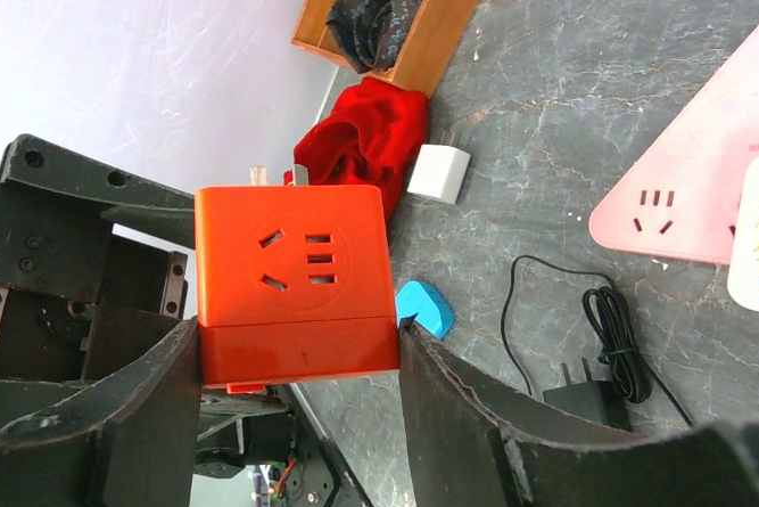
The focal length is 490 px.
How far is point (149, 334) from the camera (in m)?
0.220
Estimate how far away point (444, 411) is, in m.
0.095
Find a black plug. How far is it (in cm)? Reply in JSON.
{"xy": [587, 399], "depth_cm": 26.9}
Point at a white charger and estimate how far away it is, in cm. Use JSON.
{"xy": [437, 173], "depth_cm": 39.9}
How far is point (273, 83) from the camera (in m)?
0.673
